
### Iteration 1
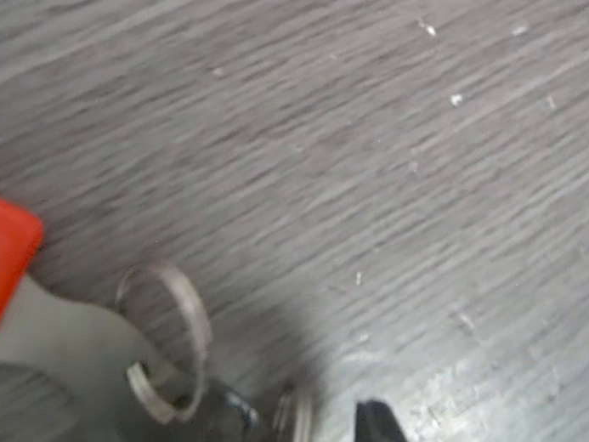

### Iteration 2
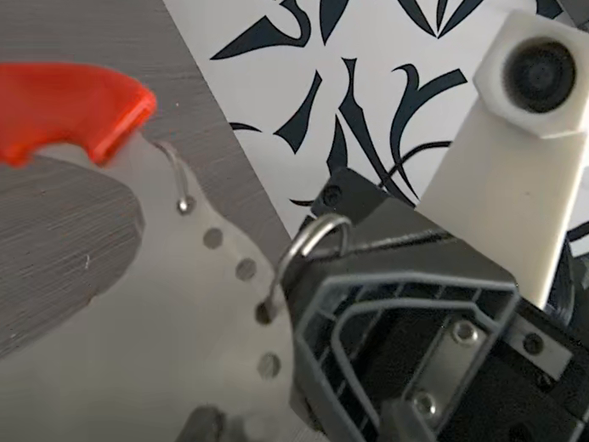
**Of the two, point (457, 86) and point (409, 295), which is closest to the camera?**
The nearer to the camera, of point (457, 86) and point (409, 295), is point (409, 295).

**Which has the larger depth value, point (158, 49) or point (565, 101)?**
When point (158, 49) and point (565, 101) are compared by camera distance, the farther is point (158, 49).

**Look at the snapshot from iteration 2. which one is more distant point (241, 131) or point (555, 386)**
From the camera's viewpoint, the farther of point (241, 131) and point (555, 386) is point (241, 131).

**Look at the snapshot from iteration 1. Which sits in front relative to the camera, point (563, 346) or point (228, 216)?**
Comparing how far point (563, 346) and point (228, 216) are from the camera, the nearer is point (228, 216).

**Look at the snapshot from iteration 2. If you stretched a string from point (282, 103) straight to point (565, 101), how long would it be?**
The Euclidean distance from point (282, 103) to point (565, 101) measures 26.1 in.

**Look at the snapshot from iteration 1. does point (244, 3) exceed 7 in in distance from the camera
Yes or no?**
No

